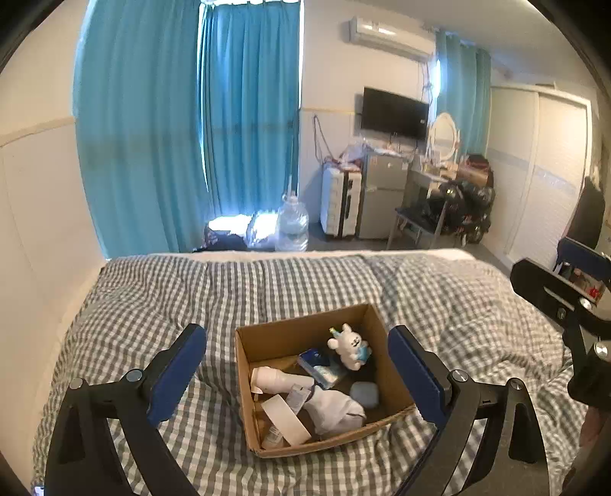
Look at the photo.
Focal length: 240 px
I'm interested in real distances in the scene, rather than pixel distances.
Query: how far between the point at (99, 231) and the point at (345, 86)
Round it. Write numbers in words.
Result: two hundred twenty-two centimetres
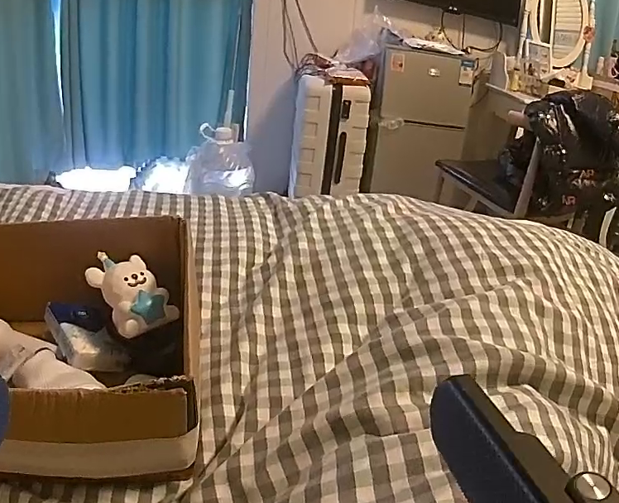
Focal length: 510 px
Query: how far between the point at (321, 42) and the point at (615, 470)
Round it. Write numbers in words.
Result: two hundred twenty-four centimetres
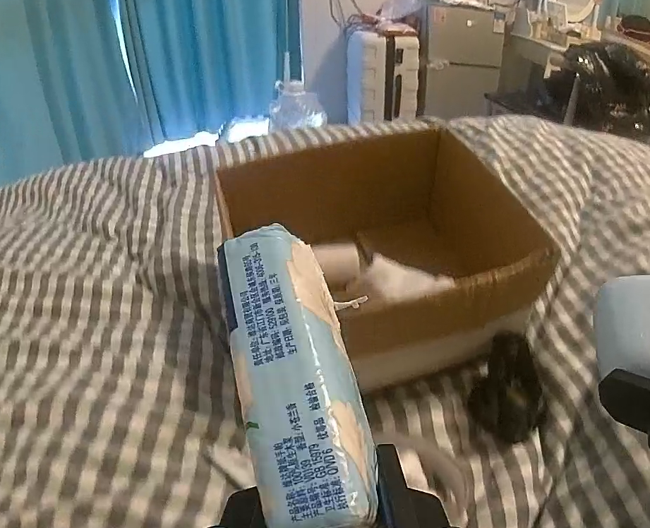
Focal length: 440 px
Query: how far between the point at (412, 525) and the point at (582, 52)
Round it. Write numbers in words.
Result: one hundred seventy-three centimetres
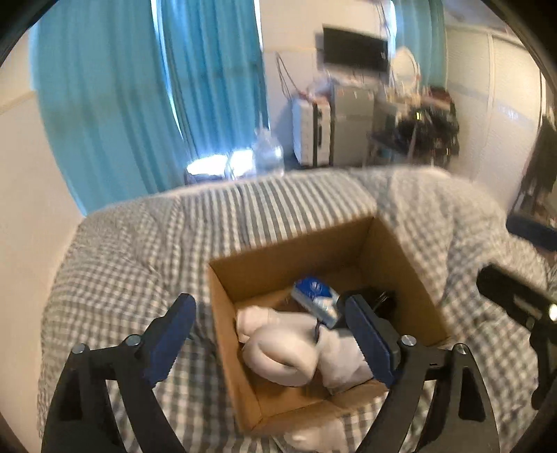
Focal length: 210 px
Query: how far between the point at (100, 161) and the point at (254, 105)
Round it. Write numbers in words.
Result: one hundred sixty-two centimetres
